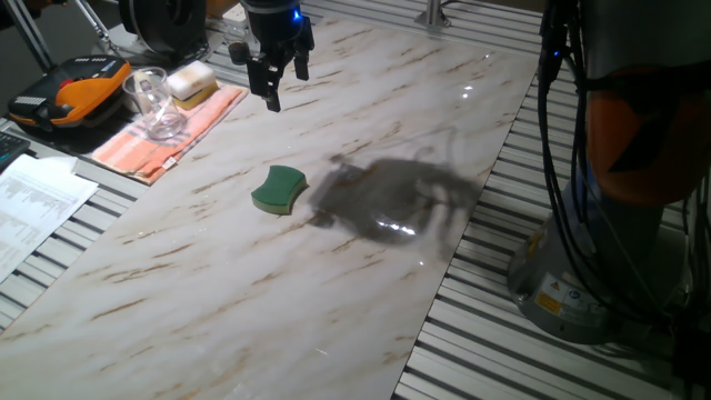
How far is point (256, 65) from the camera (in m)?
0.72
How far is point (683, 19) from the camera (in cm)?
43.4
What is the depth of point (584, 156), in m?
0.54
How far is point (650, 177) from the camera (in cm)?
48.7
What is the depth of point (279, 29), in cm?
71.3
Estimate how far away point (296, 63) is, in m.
0.84
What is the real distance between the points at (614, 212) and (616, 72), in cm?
15.3
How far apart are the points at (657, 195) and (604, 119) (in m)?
0.09
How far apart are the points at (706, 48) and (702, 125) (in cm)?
6.7
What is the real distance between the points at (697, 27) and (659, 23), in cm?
2.9
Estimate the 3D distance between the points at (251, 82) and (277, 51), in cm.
5.9
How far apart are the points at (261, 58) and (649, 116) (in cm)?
49.1
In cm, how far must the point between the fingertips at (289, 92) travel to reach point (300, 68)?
4.7
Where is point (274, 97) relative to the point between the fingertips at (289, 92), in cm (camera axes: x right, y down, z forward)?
-1.5, 1.8, -5.2
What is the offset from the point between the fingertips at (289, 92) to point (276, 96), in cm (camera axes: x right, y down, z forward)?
-1.4, 1.6, -5.3
